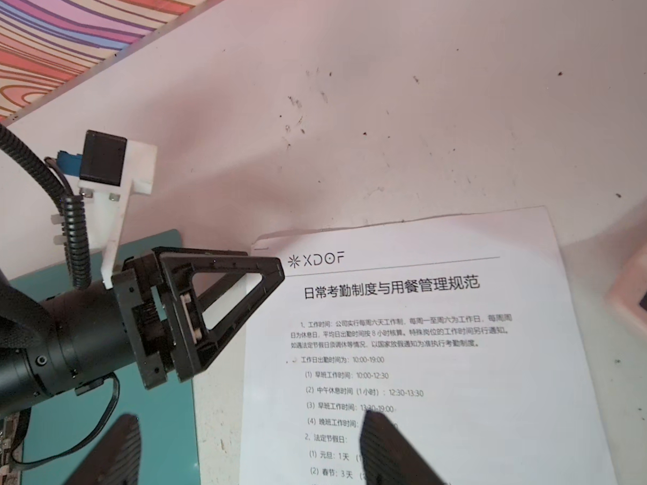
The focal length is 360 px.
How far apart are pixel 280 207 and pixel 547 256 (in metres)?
0.184

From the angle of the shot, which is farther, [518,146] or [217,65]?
[217,65]

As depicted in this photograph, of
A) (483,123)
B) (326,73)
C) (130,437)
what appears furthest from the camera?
(326,73)

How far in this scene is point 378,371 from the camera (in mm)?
268

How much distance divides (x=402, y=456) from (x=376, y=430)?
1.1cm

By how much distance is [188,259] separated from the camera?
0.198 metres

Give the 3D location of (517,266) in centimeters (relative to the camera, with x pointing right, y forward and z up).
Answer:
(12.1, 26.7, -1.4)

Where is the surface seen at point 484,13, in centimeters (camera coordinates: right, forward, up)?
(12.1, 31.0, 16.8)

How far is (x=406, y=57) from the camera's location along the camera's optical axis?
0.315 metres

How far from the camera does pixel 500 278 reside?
0.877 ft

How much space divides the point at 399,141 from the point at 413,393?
0.566ft

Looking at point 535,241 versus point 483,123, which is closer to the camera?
point 535,241

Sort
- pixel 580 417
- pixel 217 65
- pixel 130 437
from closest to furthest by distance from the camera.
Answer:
pixel 130 437
pixel 580 417
pixel 217 65

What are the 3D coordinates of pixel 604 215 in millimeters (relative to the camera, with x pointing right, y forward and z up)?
(167, 265, 16)

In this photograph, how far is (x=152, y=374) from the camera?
0.615ft

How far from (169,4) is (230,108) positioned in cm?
17.8

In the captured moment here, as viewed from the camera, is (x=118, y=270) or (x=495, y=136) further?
(x=495, y=136)

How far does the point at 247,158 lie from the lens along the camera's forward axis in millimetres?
326

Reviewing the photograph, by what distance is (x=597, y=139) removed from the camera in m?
0.275

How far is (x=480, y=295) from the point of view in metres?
0.267

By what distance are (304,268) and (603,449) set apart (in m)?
0.194

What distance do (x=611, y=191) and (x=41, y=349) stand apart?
35.4 cm

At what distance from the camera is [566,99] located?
0.284 m
